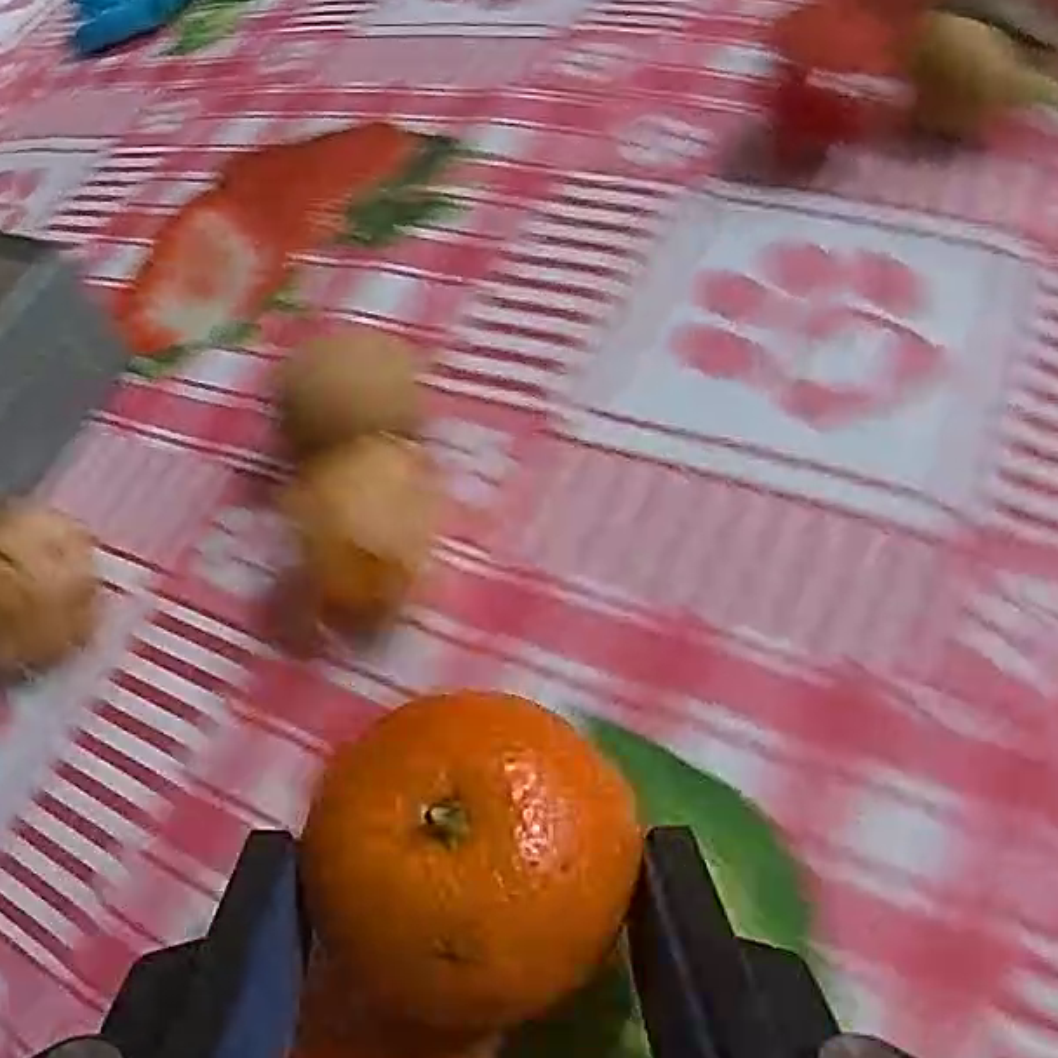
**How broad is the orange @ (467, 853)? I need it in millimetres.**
34 mm.

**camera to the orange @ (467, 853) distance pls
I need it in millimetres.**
103 mm.

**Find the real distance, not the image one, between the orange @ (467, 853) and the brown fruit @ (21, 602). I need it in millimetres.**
106 mm.

